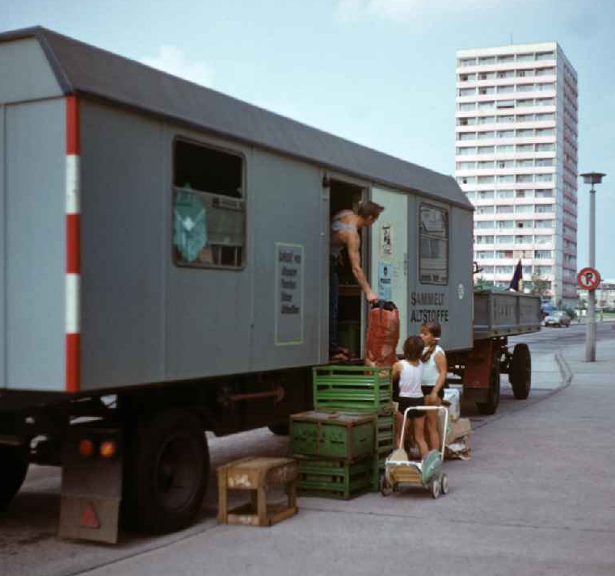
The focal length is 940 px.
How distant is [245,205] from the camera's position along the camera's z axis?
309 inches

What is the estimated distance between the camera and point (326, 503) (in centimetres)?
801

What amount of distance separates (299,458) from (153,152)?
3139mm

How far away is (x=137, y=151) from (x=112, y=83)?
1.60 feet

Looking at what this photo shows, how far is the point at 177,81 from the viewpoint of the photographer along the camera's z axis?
23.9 ft

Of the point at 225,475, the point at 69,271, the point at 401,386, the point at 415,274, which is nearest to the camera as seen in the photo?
the point at 69,271

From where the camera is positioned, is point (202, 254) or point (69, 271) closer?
point (69, 271)

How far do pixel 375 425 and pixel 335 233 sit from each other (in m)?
2.11

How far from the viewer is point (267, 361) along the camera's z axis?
820 centimetres

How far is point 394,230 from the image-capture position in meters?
11.0

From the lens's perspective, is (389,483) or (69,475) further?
(389,483)

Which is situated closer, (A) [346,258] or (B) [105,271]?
(B) [105,271]

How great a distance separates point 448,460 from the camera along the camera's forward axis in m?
10.3

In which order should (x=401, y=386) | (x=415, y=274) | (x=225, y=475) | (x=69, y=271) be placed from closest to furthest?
(x=69, y=271), (x=225, y=475), (x=401, y=386), (x=415, y=274)

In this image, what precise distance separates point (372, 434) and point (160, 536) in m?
2.47

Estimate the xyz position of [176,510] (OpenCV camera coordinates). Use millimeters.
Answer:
(-962, 1639, 6946)

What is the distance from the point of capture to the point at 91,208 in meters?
6.11

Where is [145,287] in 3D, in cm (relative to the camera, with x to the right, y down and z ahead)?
(-113, -1, 659)

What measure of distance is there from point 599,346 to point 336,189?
32.0m

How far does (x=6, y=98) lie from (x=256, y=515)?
3487 millimetres

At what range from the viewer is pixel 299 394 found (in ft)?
30.3

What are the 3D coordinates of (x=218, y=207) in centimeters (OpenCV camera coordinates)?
(-70, -64, 748)

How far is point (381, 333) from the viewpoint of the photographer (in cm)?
995
